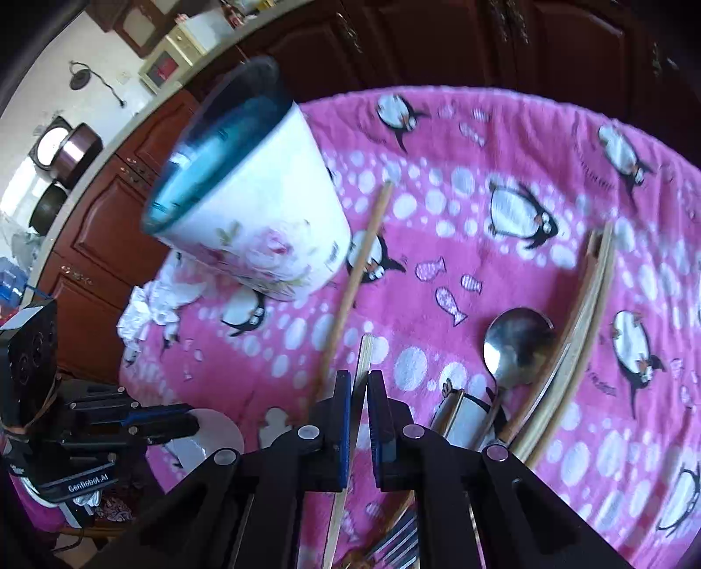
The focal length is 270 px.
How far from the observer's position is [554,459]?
0.09m

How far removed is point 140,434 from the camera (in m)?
0.12

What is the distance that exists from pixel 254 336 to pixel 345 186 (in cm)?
15.0

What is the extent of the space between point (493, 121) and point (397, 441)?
21.7cm

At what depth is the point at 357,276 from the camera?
0.588ft

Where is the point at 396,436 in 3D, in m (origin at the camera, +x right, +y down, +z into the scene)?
(0.014, 0.039, 0.078)

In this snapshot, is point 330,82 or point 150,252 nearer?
point 330,82

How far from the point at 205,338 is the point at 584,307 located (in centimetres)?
28.5

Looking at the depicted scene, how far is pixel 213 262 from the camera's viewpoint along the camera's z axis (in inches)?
5.45

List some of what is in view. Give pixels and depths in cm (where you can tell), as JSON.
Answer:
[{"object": "brown chopstick", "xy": [359, 272], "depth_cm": 18.1}, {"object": "metal spoon", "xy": [517, 337], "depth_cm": 12.1}, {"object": "pale chopstick", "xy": [366, 350]}]

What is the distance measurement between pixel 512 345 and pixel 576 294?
2.08 inches

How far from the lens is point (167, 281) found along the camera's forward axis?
0.27 m

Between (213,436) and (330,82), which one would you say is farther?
(330,82)

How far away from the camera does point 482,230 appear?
0.523 feet

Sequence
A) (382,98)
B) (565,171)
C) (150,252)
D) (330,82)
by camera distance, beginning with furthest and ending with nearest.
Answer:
(150,252)
(330,82)
(382,98)
(565,171)

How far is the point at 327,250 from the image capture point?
17.4 centimetres

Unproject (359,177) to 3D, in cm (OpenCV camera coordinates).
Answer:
(0.6, -11.8, 21.7)

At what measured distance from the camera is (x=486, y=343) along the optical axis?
0.13 metres
